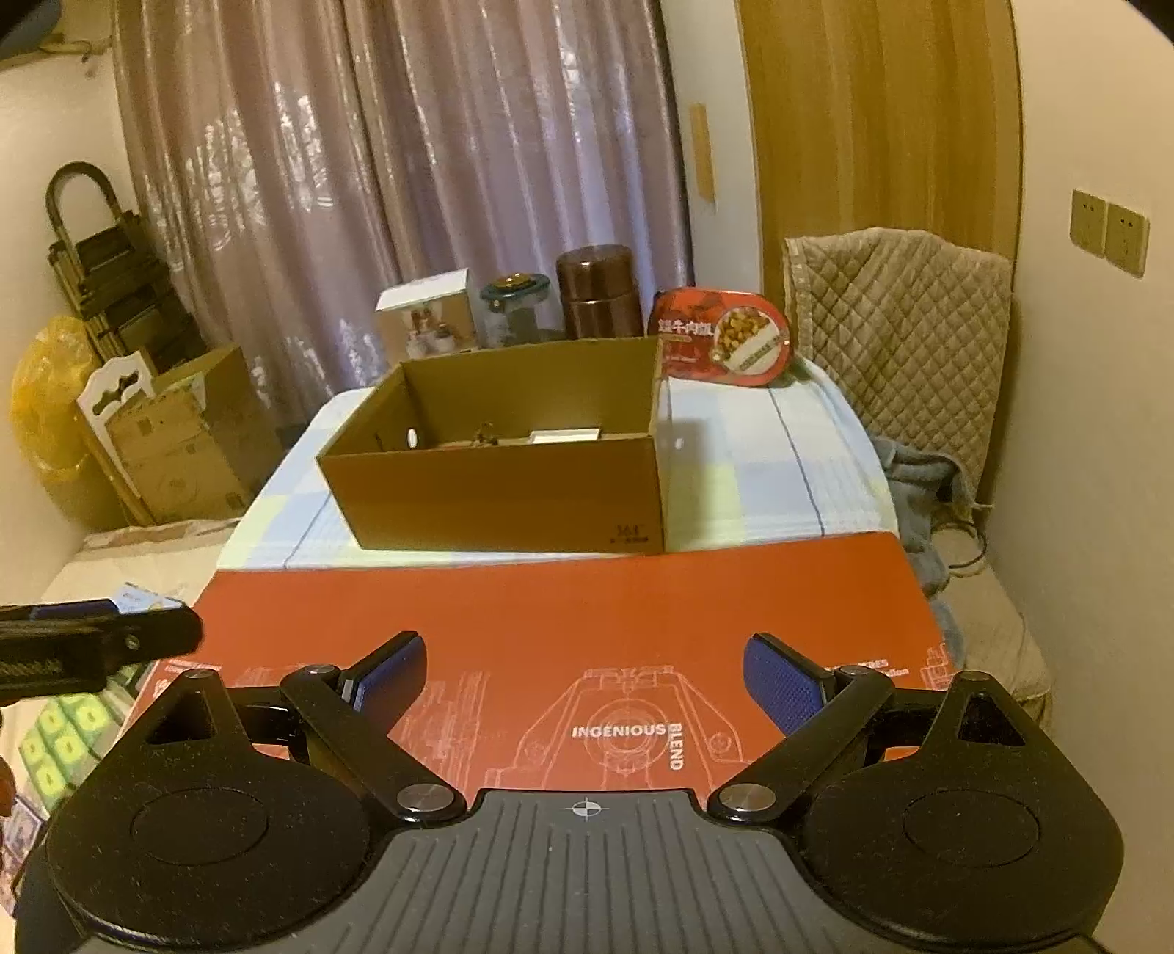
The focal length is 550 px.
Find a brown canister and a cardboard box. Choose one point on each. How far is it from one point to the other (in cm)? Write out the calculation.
Brown canister: pixel (596, 276), depth ≈ 68.3 cm
Cardboard box: pixel (409, 472), depth ≈ 49.2 cm
Gap across the image ≈ 32.5 cm
Depth gap = 68.3 - 49.2 = 19.1 cm
Straight-line distance = sqrt(gap across the image^2 + depth gap^2) = sqrt(32.5^2 + 19.1^2) = 37.7 cm
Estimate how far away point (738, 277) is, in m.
0.93
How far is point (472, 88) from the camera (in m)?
1.21
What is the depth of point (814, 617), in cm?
42.5
